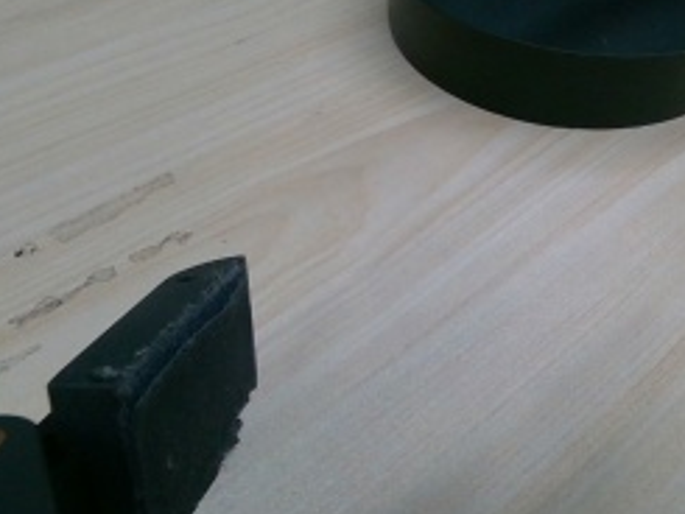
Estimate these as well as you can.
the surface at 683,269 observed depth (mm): 171
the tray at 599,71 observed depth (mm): 191
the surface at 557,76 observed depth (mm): 197
